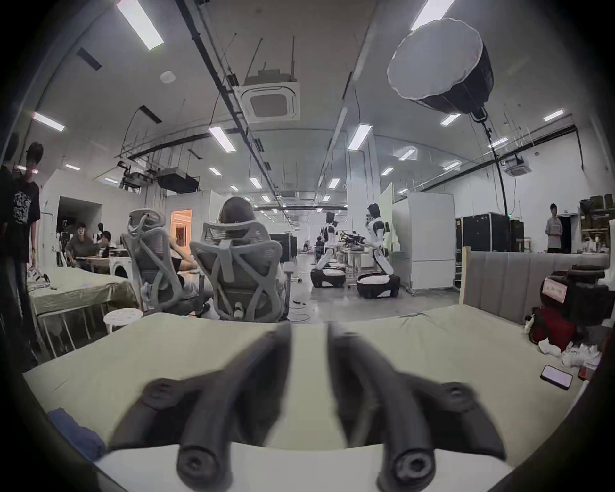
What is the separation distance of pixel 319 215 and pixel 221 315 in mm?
7307

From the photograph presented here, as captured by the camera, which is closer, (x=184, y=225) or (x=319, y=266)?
(x=319, y=266)

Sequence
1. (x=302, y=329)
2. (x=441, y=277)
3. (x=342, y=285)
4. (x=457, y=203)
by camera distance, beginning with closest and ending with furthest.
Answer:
(x=302, y=329)
(x=441, y=277)
(x=342, y=285)
(x=457, y=203)

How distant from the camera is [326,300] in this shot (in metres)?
2.702

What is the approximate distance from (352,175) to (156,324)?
6.253 meters

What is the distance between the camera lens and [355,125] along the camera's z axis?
17.115 ft

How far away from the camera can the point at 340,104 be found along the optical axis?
4.172 m

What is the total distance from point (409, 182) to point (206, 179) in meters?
8.723

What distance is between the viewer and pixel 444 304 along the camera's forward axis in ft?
6.707

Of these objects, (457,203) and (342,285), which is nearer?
(342,285)

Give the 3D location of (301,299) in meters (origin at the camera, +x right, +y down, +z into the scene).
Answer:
(-0.105, 0.836, 2.785)

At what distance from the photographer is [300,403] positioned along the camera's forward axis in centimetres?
34.6

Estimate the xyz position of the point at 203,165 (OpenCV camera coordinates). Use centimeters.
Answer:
(-454.4, -349.7, 656.3)

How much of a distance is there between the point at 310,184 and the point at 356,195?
3222 millimetres

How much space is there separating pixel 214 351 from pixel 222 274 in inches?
18.02

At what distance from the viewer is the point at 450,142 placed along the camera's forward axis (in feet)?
16.721

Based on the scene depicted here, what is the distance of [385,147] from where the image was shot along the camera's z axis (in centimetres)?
606.0

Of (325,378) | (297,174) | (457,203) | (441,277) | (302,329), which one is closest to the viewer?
(325,378)

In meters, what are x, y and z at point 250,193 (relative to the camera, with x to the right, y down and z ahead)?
(-2.748, -2.523, 8.251)

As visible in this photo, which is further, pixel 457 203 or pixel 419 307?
pixel 457 203

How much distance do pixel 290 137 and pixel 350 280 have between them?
5422 mm

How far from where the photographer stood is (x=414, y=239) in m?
2.730

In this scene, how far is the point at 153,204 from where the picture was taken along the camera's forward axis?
5.164 metres
